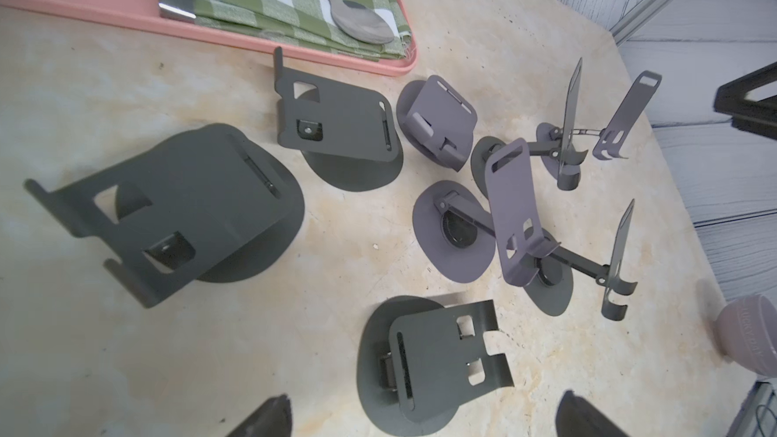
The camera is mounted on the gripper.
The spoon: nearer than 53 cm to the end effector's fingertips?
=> yes
